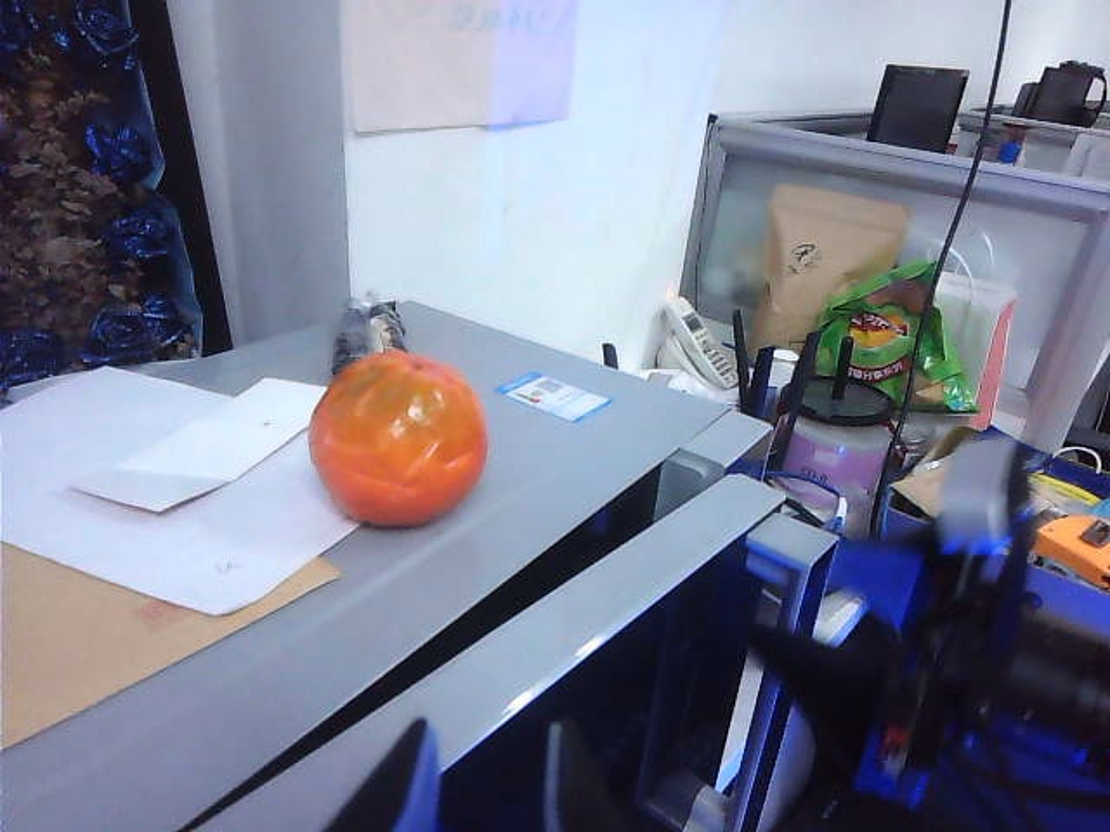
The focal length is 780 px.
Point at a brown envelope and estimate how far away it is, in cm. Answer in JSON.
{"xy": [87, 637], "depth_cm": 27.4}
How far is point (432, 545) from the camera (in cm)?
34.3
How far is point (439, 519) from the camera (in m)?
0.360
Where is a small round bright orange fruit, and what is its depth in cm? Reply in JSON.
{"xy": [399, 425], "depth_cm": 31.5}
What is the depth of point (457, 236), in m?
0.783
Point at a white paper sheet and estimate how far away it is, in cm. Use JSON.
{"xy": [210, 555], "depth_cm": 31.9}
